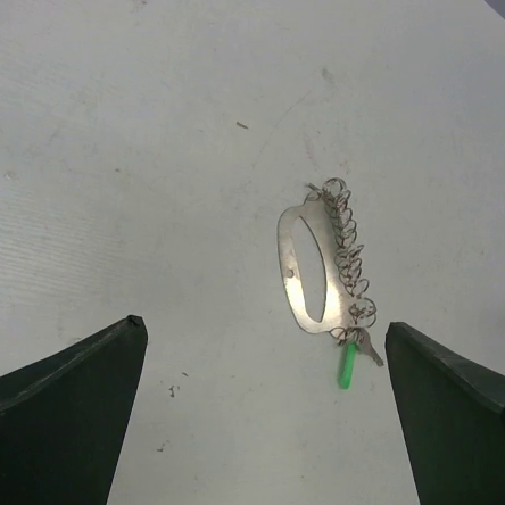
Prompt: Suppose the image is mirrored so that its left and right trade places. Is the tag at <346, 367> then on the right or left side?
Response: Left.

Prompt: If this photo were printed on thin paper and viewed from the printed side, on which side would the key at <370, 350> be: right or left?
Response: Right.

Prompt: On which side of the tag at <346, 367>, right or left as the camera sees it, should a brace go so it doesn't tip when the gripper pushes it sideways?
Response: Right.

